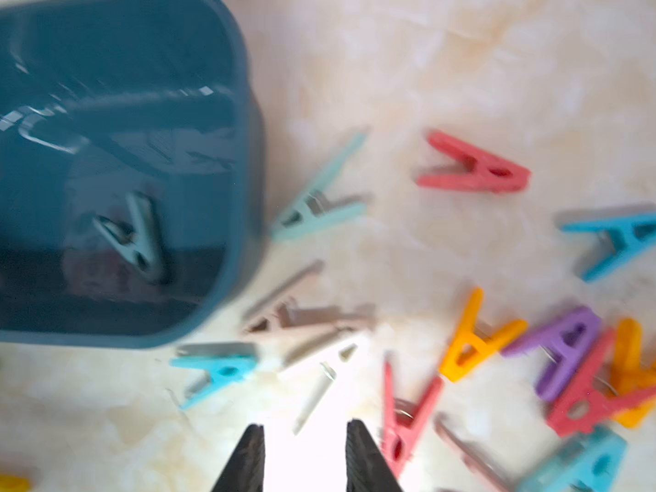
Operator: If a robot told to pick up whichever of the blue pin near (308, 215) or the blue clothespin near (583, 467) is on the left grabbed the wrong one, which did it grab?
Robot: the blue clothespin
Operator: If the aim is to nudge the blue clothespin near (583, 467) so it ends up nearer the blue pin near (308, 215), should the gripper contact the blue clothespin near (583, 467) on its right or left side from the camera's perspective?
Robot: right
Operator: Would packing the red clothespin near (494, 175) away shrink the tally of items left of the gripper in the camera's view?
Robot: no
